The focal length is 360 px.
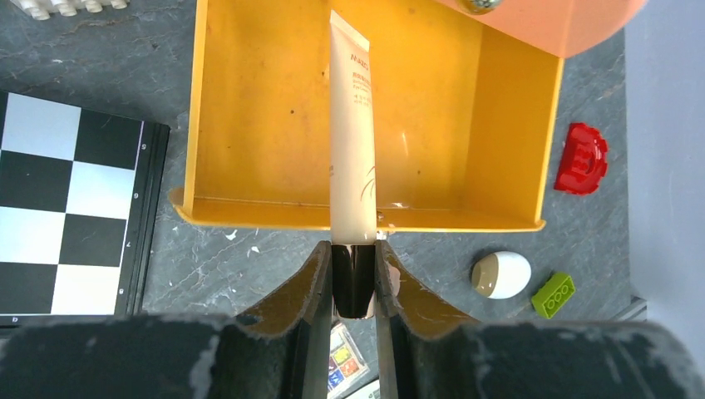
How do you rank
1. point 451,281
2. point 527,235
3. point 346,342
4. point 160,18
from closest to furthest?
point 160,18 < point 346,342 < point 451,281 < point 527,235

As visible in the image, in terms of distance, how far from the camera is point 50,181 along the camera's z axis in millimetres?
231

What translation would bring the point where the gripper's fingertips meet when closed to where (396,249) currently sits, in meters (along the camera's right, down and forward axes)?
(0.045, 0.036, 0.253)

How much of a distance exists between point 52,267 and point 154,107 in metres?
0.133

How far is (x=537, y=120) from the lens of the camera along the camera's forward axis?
24.0cm

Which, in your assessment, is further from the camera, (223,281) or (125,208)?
(223,281)

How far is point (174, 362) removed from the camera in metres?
0.031

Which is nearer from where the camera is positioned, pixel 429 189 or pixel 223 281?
pixel 429 189

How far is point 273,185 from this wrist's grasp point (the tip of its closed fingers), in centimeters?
10.3

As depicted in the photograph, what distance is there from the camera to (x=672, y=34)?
0.505m

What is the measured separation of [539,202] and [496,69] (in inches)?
4.23

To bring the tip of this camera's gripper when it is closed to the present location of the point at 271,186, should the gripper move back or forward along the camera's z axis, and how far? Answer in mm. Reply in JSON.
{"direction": "forward", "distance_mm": 83}

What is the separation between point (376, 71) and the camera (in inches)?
9.93

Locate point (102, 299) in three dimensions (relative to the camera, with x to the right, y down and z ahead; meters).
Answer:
(-0.182, 0.071, 0.253)

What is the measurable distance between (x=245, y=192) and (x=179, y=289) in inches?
5.69

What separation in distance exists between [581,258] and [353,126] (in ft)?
1.792

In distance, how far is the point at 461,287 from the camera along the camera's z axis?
452 mm

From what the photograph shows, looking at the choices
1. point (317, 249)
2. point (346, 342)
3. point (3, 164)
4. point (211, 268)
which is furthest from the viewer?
point (346, 342)

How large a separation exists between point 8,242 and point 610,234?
2.373 feet

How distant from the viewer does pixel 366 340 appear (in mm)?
402

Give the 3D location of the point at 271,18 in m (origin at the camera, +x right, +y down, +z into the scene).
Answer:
(-0.053, -0.111, 0.217)

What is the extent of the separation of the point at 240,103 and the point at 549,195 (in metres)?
0.444

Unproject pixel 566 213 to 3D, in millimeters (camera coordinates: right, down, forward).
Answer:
(304, 18, 520)

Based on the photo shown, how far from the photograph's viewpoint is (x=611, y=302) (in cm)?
60.8

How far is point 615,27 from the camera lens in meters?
0.181

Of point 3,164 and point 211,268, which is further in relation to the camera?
point 211,268

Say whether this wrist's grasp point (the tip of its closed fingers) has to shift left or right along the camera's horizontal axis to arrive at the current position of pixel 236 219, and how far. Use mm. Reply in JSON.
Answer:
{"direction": "left", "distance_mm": 53}
